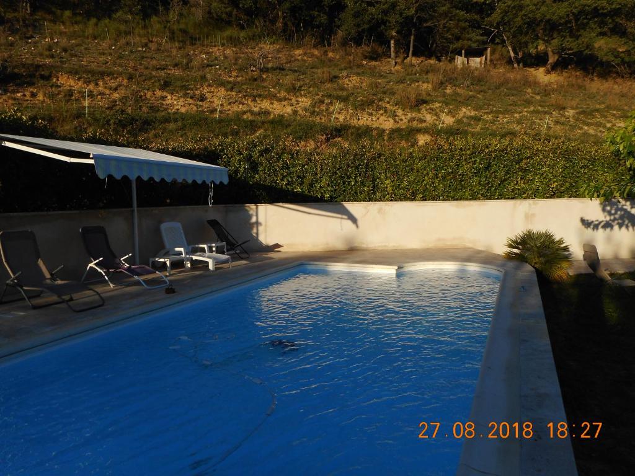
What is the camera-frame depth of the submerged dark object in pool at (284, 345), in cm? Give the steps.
Edge pixels: (268, 342), (297, 346)
Physical size across the view ≈ 37.7 cm
Size in pixels = sqrt((297 - 268)^2 + (346 - 342)^2) = 29 px
Focal length ≈ 470 px
Depth = focal length * physical size / size in pixels = 470 * 37.7 / 29 = 611.0 cm
